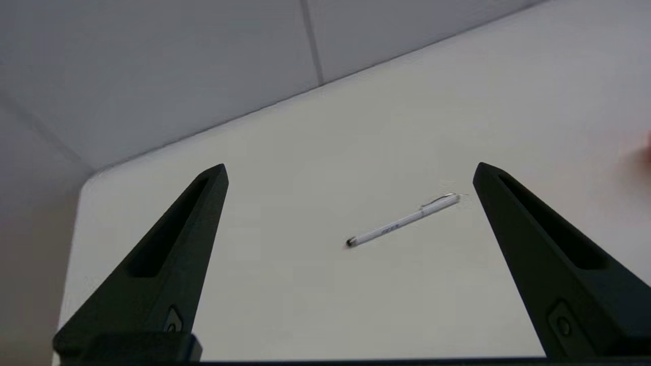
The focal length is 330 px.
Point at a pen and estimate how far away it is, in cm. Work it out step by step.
Location: (402, 221)
Edges: (346, 244), (461, 194)
Span in the image = √((461 - 346)² + (244 - 194)²) = 125 px
True span ≈ 14.6 cm
Distance from the camera = focal length × true span / span in the image = 330 × 14.6 / 125 = 38.5 cm
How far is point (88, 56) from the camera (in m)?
0.413
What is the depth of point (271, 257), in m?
0.381
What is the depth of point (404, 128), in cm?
46.5
